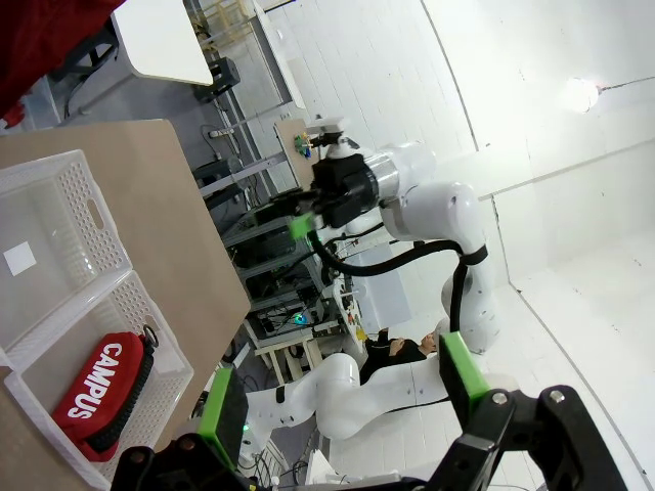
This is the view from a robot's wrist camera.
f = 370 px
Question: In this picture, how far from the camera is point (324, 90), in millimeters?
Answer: 3713 mm.

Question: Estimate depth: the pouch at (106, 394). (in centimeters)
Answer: 41.1 cm.

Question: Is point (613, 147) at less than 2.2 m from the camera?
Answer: Nope.

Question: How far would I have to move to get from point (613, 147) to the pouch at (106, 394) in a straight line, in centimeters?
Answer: 491.5 cm.

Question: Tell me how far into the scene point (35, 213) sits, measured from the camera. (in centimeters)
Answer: 43.0 cm.

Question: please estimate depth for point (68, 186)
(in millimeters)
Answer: 485 mm.

